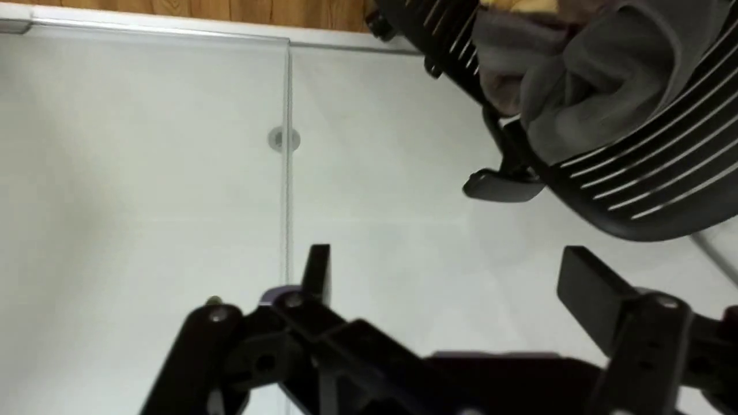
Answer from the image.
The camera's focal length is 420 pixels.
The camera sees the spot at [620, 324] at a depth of 125 millimeters.
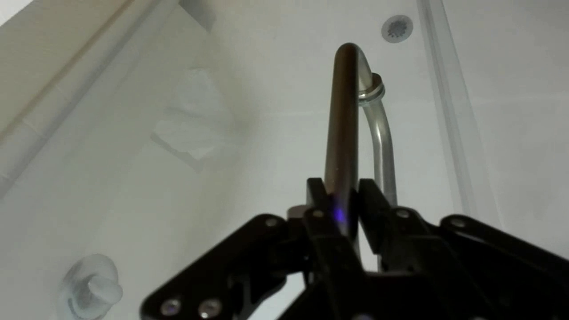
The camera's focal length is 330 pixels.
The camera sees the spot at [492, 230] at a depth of 116 millimeters.
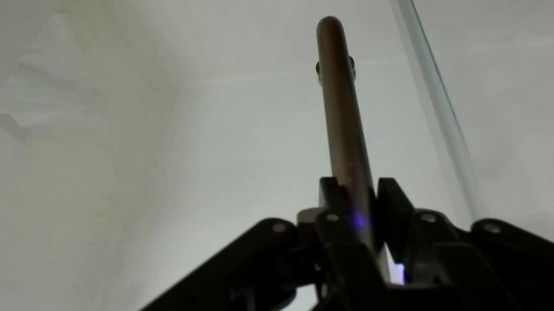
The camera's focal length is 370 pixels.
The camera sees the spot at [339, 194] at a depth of 148 millimeters.
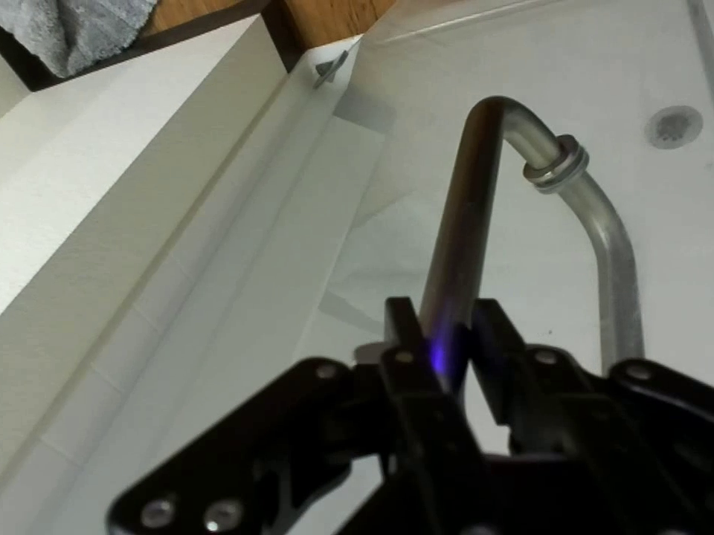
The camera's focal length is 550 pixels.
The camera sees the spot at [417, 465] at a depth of 86 millimeters.
